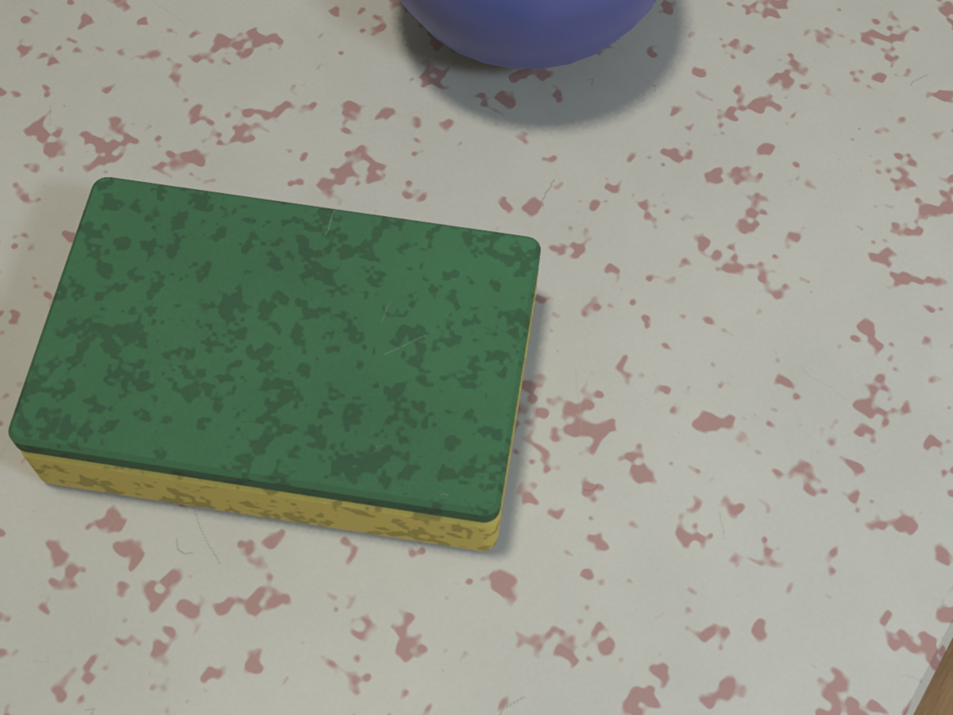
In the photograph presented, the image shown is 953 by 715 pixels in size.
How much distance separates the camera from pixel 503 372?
0.266 meters

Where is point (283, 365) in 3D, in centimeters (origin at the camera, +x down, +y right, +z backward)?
(0.2, -3.9, -26.6)

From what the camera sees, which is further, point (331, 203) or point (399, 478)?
point (331, 203)

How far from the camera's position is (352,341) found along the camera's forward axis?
0.269m

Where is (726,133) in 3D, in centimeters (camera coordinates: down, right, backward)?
(-5.5, 6.1, -32.3)

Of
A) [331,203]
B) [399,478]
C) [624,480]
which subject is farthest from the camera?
[331,203]

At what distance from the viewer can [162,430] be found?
259 mm

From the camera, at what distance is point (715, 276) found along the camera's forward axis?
0.305m

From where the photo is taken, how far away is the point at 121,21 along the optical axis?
13.23 inches

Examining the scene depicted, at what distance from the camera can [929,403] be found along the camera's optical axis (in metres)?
0.291

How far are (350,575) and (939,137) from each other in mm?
178

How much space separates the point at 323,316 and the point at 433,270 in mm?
25

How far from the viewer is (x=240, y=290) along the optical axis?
0.274 metres

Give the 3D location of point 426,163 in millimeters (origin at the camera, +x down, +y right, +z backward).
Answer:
(-47, -12, -318)

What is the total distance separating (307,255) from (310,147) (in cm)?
5.1

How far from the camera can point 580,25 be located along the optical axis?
0.955ft

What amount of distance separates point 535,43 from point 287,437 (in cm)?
10.5

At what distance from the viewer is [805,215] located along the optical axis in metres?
0.313

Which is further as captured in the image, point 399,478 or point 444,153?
point 444,153

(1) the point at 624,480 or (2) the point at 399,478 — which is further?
(1) the point at 624,480

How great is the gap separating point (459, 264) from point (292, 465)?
0.056 meters

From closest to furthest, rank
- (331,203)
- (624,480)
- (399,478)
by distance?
1. (399,478)
2. (624,480)
3. (331,203)

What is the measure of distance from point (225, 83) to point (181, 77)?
0.036 ft
